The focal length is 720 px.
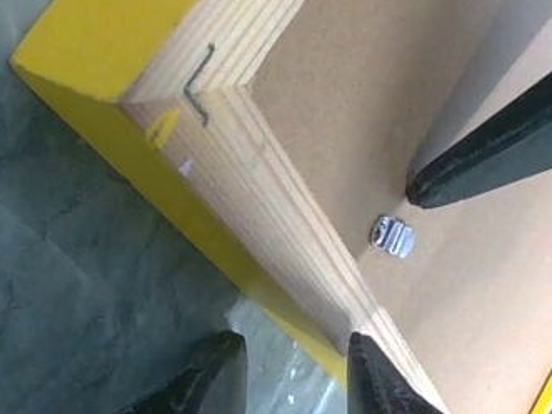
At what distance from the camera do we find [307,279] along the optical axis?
0.127 metres

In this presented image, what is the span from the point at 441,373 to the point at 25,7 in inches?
7.71

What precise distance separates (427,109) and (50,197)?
90mm

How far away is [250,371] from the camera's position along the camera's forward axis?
163 mm

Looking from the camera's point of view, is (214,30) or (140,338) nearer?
(214,30)

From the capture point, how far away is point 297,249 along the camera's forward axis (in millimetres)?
119

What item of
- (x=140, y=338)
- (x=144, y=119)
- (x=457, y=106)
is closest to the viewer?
(x=144, y=119)

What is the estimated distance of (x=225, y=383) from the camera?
0.117m

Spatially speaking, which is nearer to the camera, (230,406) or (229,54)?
(229,54)

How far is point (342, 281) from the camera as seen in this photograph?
0.444 feet

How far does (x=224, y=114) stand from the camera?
9.3 centimetres

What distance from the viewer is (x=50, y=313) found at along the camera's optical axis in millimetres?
109

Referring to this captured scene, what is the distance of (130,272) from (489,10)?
10.6 cm

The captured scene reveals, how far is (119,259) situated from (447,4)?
3.40 inches

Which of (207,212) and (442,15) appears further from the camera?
(442,15)

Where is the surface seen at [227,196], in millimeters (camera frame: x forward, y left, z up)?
(99, 6, 1)

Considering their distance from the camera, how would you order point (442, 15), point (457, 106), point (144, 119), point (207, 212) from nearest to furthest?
point (144, 119) < point (207, 212) < point (442, 15) < point (457, 106)

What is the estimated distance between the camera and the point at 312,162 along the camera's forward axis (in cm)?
13.1

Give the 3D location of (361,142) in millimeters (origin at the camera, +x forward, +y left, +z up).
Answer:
(143, -17, 12)

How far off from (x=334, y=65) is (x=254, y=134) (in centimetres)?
3.4

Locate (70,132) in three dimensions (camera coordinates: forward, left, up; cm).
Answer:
(10.1, 2.8, 1.0)

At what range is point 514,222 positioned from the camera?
0.253 m

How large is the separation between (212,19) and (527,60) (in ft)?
0.464
